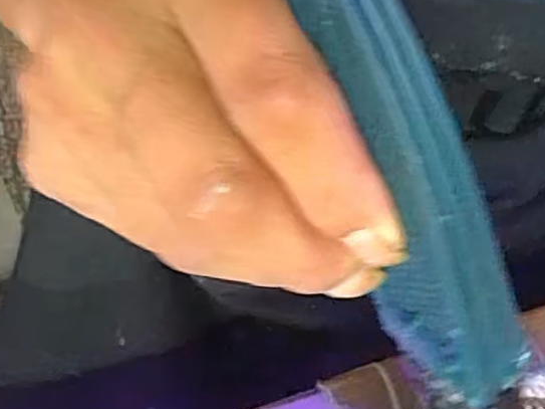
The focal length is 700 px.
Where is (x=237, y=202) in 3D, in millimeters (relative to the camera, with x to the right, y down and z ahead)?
(-6, 0, 143)

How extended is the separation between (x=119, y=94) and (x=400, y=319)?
0.289ft

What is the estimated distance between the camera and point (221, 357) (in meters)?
0.449

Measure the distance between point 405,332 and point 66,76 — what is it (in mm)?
102

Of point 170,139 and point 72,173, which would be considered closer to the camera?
point 170,139

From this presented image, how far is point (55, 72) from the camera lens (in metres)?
0.163

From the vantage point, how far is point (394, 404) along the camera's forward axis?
0.291 meters

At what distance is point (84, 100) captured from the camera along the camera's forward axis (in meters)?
0.161

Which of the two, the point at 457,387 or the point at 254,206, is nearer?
the point at 254,206

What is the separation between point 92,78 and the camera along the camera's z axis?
0.157 metres

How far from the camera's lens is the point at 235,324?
455 millimetres

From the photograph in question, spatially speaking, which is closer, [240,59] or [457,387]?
[240,59]

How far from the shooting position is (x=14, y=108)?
46.88 inches

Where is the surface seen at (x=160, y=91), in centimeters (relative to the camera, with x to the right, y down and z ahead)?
(-2.1, -2.2, 14.7)

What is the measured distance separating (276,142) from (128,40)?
36mm

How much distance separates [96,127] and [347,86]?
0.184 ft

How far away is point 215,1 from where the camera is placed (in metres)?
0.146

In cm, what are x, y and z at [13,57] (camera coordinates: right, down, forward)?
(-39.6, -22.4, 121.2)

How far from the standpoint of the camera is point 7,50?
1.208 metres

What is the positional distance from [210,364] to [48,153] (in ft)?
0.963

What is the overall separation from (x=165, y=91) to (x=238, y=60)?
0.016 m
